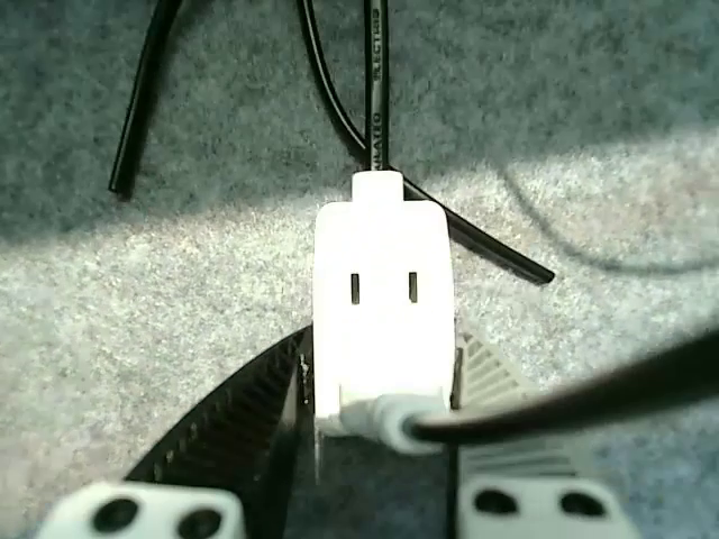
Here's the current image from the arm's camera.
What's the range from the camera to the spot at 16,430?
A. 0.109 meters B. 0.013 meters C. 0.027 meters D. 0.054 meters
A
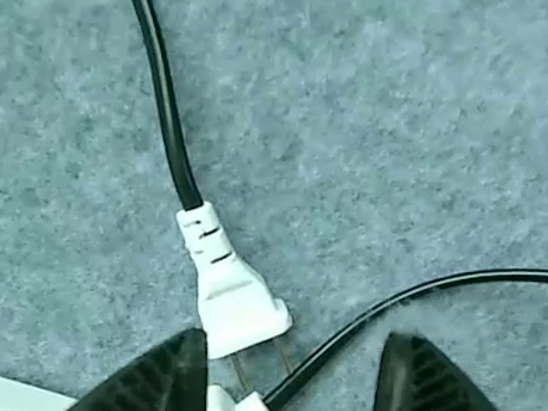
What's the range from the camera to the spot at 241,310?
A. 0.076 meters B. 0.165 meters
B
